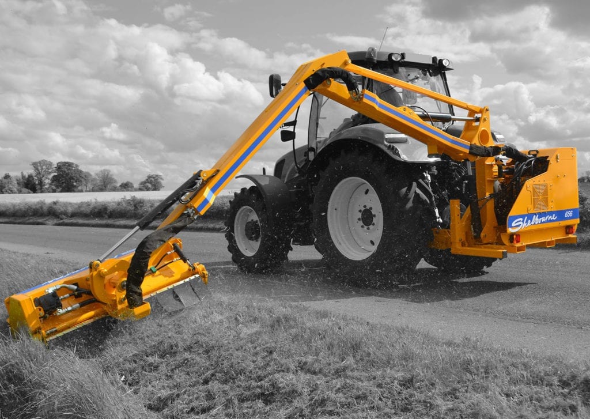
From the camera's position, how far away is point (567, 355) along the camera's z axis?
3314 millimetres

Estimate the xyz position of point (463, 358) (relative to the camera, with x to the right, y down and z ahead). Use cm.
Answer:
(92, 81, 303)

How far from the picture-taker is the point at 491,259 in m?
6.20

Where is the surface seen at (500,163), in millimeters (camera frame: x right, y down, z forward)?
(1971, -437, 5355)

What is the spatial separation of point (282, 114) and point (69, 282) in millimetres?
2284

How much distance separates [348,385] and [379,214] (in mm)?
2978

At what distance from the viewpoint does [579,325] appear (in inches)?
162

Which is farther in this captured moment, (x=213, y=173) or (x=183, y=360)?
(x=213, y=173)

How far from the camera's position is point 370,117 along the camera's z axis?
5660mm

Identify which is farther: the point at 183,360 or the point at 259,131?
the point at 259,131

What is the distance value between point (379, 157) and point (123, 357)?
122 inches

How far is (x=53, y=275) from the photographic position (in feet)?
21.9

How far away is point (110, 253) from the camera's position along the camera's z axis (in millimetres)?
4289

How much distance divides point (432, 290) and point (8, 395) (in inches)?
149

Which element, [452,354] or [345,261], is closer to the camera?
[452,354]

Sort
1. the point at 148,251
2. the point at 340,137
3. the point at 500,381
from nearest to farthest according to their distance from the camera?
1. the point at 500,381
2. the point at 148,251
3. the point at 340,137

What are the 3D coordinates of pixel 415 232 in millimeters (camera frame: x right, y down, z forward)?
(1147, 220, 5328)

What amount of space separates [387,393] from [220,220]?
12205 millimetres

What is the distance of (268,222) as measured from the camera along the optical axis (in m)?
6.77

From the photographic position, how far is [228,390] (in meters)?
3.21

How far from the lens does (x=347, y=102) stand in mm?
5520

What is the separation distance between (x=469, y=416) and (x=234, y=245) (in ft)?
16.8

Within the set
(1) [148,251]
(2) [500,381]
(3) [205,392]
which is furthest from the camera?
(1) [148,251]
